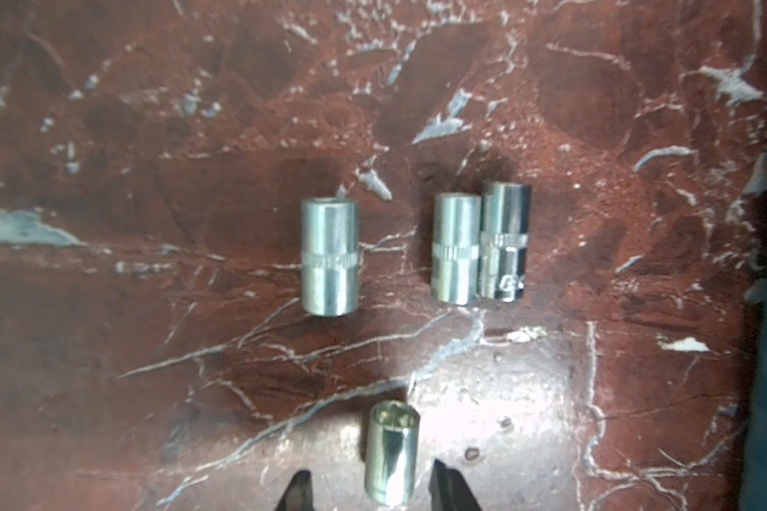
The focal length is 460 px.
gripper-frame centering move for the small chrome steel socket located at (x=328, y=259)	left: 1 centimetre / up: 4 centimetres
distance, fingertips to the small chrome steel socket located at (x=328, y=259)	5 centimetres
